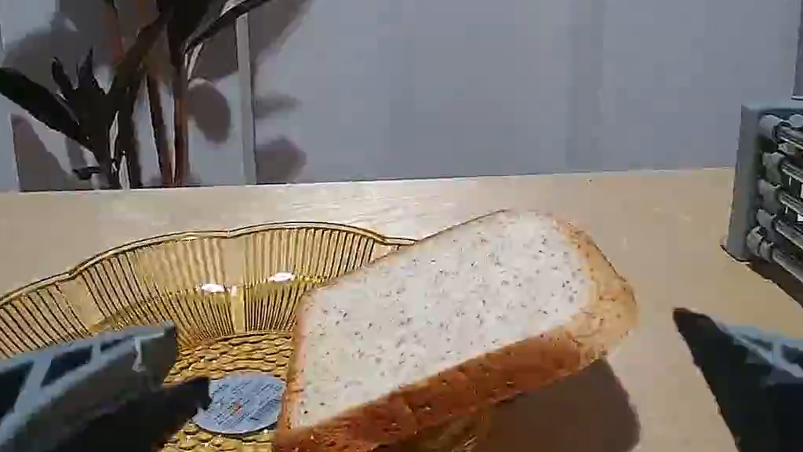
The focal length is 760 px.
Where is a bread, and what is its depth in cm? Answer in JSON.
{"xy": [475, 316], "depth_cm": 27.8}
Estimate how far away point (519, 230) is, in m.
0.33
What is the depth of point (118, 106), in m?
1.35
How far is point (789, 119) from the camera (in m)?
0.40
